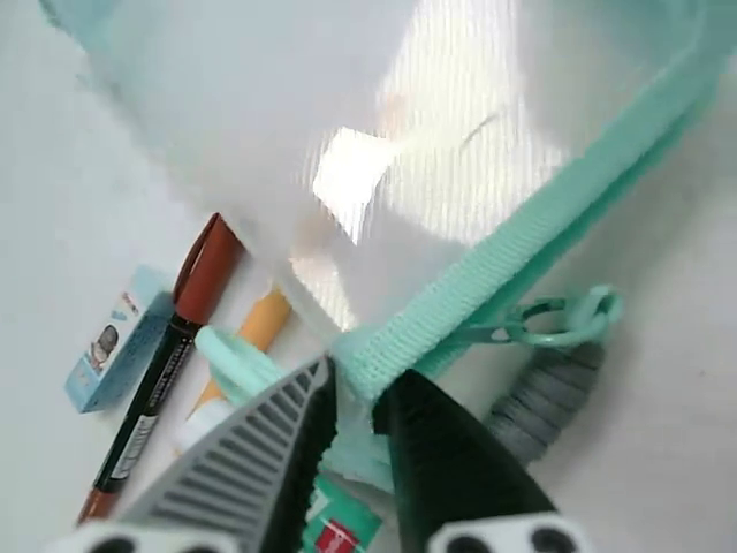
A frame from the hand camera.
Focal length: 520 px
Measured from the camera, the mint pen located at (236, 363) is 15.1 centimeters away.
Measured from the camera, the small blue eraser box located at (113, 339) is 20.2 centimeters away.
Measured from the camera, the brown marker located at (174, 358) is 20.1 centimeters away.
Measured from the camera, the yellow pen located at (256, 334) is 18.3 centimeters away.
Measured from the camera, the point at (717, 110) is 12.8 centimeters away.
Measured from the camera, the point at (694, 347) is 12.8 centimeters away.
